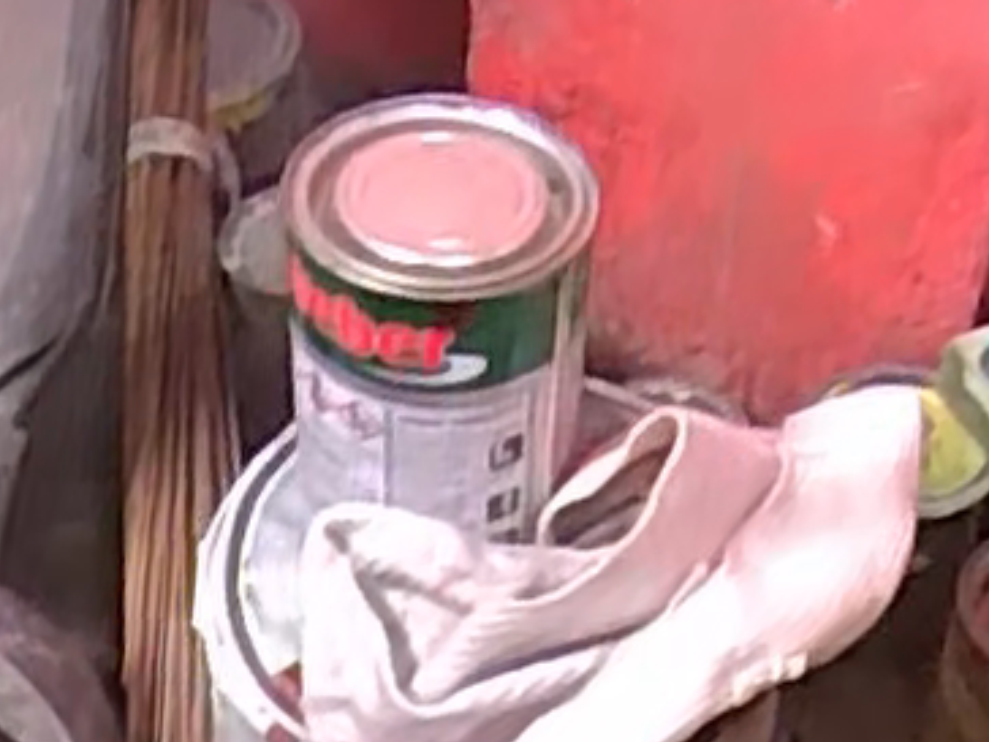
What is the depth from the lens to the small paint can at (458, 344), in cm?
47.7
